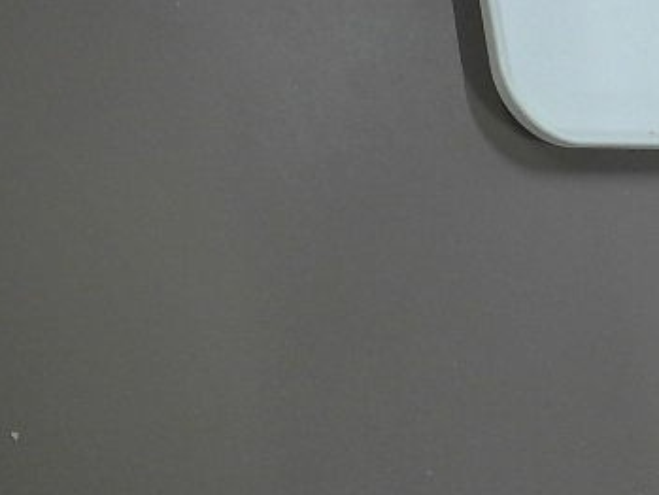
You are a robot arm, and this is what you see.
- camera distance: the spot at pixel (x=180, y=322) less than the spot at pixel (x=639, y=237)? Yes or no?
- Yes
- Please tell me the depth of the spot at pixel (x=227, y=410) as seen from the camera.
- Approximately 28.6 centimetres
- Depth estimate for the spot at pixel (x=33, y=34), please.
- Approximately 28.6 centimetres
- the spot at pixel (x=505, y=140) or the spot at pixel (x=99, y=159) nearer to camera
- The spot at pixel (x=99, y=159)
